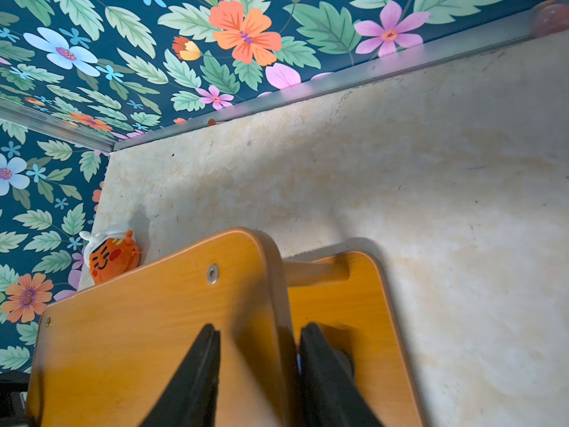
Input: What forward advance puts the fingertips level with the orange plush at (111,257)? No need to be exact. Write numbers in words.
Output: Ten inches.
Input: Determine whether the orange plush at (111,257) is positioned to the right of the gripper in the frame.
Output: No.
